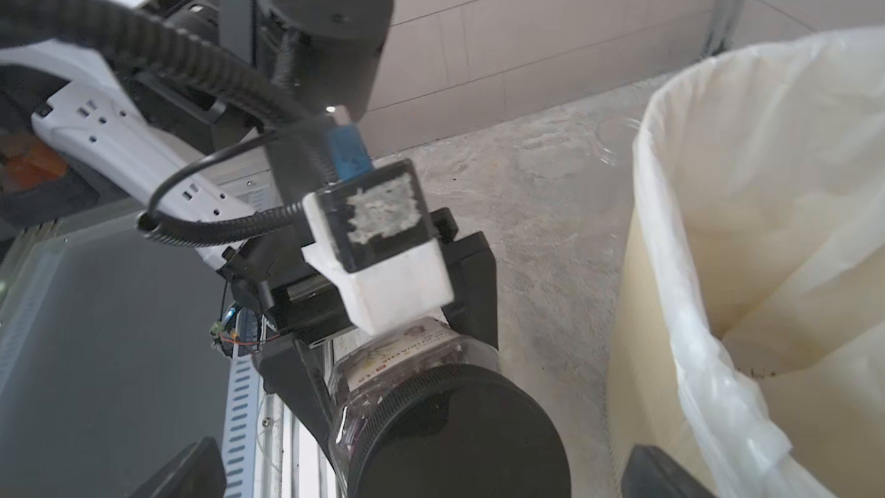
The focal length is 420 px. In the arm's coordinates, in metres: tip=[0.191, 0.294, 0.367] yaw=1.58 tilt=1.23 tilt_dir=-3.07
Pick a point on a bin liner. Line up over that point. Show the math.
Bin liner: pixel (837, 160)
Spot straight below the gripper: below the picture
Offset right in the picture: about 0.241 m
Offset up in the picture: about 0.179 m
Picture right, in the arm's axes = (cos(yaw), sin(yaw)) = (cos(1.58), sin(1.58)) = (-0.009, 1.000)
Picture up, in the arm's axes = (-sin(yaw), cos(yaw)) = (-1.000, -0.009)
Move = offset right * picture right + offset up * picture up = 0.241 * (-0.009, 1.000) + 0.179 * (-1.000, -0.009) = (-0.181, 0.239) m
New position = tip + move = (0.191, 0.294) + (-0.181, 0.239) = (0.010, 0.533) m
Length of the move = sqrt((-0.181)^2 + 0.239^2) = 0.300 m
Lined up to begin with (within 0.02 m)? 0.300 >= 0.02, so no
